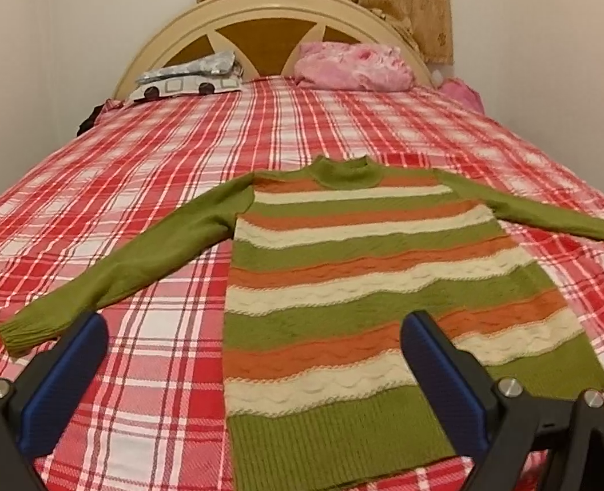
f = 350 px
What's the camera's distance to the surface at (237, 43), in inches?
65in
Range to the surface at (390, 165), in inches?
28in
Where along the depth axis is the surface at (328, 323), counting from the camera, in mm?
347mm
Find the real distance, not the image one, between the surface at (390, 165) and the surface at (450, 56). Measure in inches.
63in
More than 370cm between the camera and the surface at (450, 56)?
Nope
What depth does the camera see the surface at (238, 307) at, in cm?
37cm
